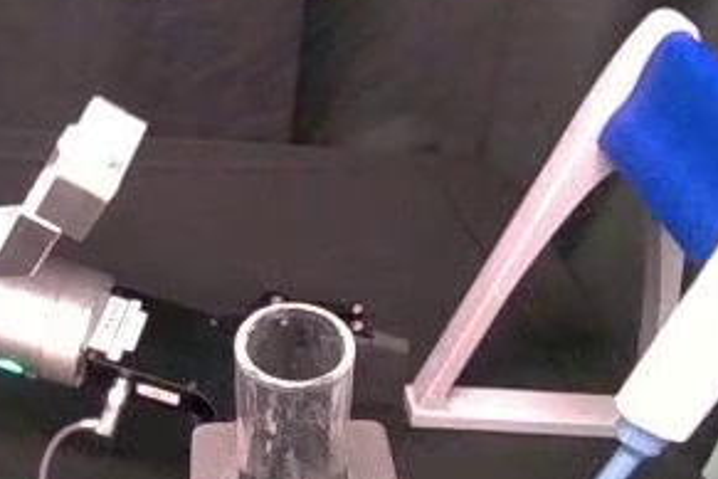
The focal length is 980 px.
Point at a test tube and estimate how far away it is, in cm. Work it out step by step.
Position in the image: (292, 349)
Edges: (240, 477), (346, 477)
Size in the image = 346 − 240 = 106 px
Real size ≈ 1.8 cm
Depth = focal length × real size / size in the image = 980 × 1.8 / 106 = 16.6 cm
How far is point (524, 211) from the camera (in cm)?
54.1
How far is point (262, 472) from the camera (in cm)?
15.9
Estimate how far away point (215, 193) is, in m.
0.83
